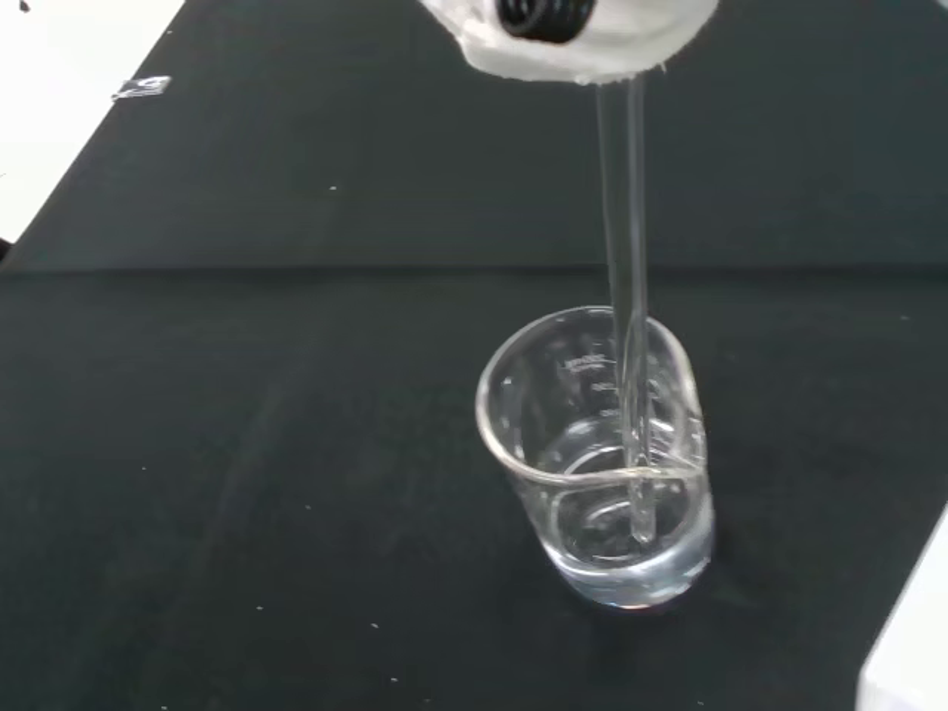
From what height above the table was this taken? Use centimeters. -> 32.6 cm
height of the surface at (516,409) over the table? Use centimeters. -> 7.7 cm
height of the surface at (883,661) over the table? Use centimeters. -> 9.0 cm
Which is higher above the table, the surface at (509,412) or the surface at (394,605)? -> the surface at (509,412)
